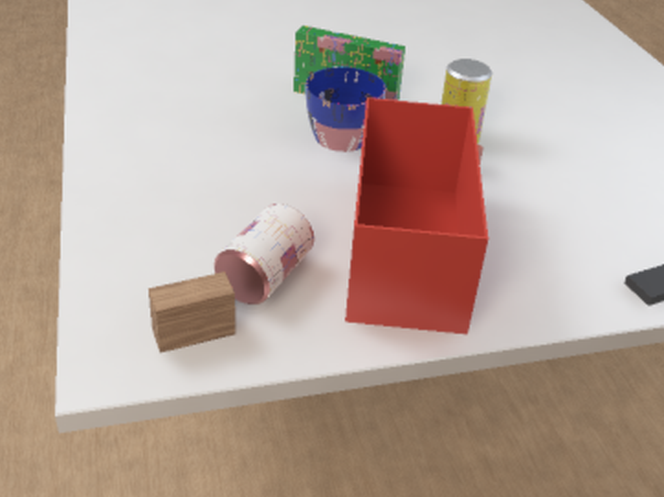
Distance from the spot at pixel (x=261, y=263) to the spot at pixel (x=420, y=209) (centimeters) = 29
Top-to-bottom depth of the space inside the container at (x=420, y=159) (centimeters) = 13
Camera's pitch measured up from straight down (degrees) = 51
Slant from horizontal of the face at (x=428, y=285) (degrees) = 90
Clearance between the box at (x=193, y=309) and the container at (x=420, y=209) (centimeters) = 12
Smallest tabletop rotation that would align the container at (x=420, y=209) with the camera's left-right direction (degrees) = 85
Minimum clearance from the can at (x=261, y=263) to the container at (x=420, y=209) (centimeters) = 5
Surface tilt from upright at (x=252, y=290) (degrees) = 0
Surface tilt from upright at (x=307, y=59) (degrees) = 0
